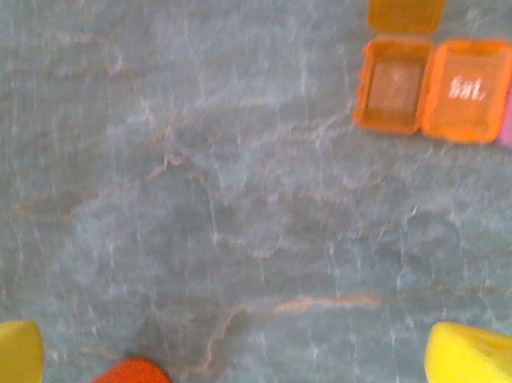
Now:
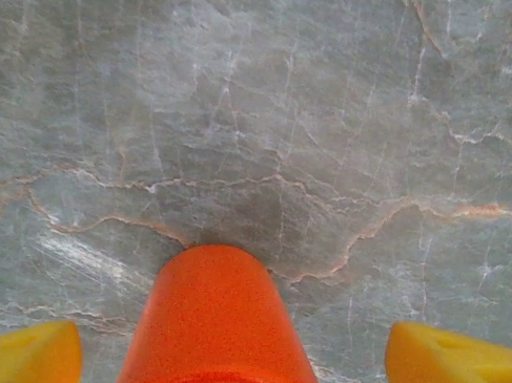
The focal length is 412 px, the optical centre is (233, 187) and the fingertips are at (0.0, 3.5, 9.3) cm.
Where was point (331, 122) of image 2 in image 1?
[172, 265]
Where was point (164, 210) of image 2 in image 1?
[102, 342]
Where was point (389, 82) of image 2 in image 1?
[197, 230]
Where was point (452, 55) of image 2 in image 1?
[230, 200]
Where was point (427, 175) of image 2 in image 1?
[244, 287]
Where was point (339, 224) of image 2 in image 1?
[198, 333]
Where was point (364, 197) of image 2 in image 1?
[208, 312]
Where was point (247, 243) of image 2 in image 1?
[149, 355]
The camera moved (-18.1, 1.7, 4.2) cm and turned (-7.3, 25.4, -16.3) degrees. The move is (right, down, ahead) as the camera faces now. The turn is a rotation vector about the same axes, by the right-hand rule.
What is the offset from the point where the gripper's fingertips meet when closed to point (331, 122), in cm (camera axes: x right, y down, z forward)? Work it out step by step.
Same point in image 1: (172, 265)
Lens distortion: small
Without the rotation = (172, 265) rotated by (7.3, -25.4, 16.3) degrees = (-55, 168)
Shift in x = -55 − 331 = -386 px
Pixels from centre = -55 − 233 = -288 px
Depth = (focal length × move right − pixels from centre × move ahead) / shift = (412 × (-18.1) − (-288) × 4.2) / (-386) = (-7457.2 − (-1209.6)) / (-386) = -6247.6 / (-386) = 16.2 cm
Right of the camera = (x − centre x) × depth / focal length = (331 − 233) × 16.2 / 412 = 3.9 cm
Down from the camera = (y − centre y) × depth / focal length = (122 − 187) × 16.2 / 412 = -2.6 cm
Offset = (right, down, depth) − fingertips = (3.9, -2.6, 16.2) − (0.0, 3.5, 9.3) = (3.9, -6.1, 6.9) cm
Between the fingers? no
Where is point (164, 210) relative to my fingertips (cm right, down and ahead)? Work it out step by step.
Same point in image 1: (102, 342)
Lens distortion: small
Without the rotation = (102, 342) rotated by (7.3, -25.4, 16.3) degrees = (-186, 239)
Shift in x = -186 − 164 = -350 px
Pixels from centre = -186 − 233 = -419 px
Depth = (focal length × move right − pixels from centre × move ahead) / shift = (412 × (-18.1) − (-419) × 4.2) / (-350) = (-7457.2 − (-1759.8)) / (-350) = -5697.4 / (-350) = 16.3 cm
Right of the camera = (x − centre x) × depth / focal length = (164 − 233) × 16.3 / 412 = -2.7 cm
Down from the camera = (y − centre y) × depth / focal length = (210 − 187) × 16.3 / 412 = 0.9 cm
Offset = (right, down, depth) − fingertips = (-2.7, 0.9, 16.3) − (0.0, 3.5, 9.3) = (-2.7, -2.6, 7.0) cm
Between the fingers? no
